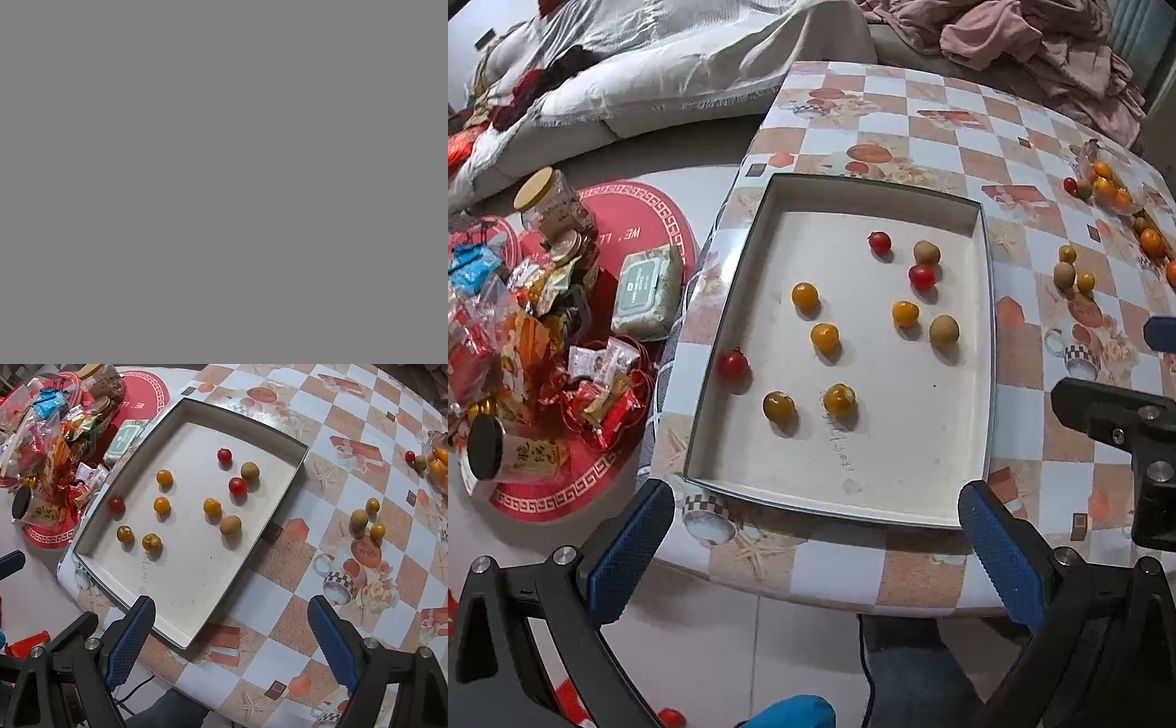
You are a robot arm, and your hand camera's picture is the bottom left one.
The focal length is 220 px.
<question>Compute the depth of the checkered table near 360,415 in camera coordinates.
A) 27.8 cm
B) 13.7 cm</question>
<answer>A) 27.8 cm</answer>
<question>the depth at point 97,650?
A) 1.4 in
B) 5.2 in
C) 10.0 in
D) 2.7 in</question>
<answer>D) 2.7 in</answer>
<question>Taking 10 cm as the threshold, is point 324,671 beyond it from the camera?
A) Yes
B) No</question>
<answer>A) Yes</answer>
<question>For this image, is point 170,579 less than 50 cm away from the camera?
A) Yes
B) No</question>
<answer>A) Yes</answer>
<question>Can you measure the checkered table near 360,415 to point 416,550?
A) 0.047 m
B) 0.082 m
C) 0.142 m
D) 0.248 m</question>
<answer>D) 0.248 m</answer>
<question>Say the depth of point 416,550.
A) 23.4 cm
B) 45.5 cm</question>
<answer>A) 23.4 cm</answer>
